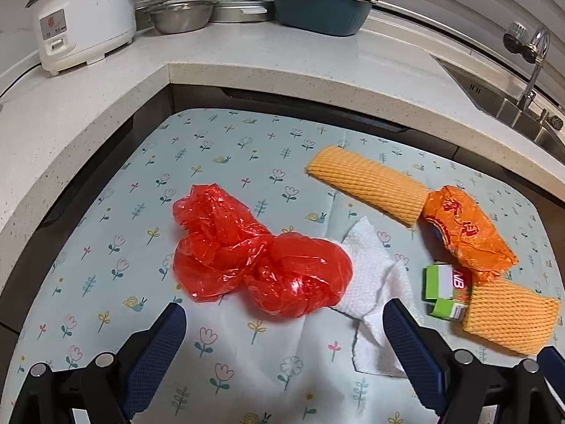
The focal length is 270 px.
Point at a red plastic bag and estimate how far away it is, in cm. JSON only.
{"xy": [292, 273], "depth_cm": 16.9}
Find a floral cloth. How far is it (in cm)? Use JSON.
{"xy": [260, 415], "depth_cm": 15.9}
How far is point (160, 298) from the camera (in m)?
0.207
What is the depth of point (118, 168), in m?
0.309
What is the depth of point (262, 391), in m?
0.170
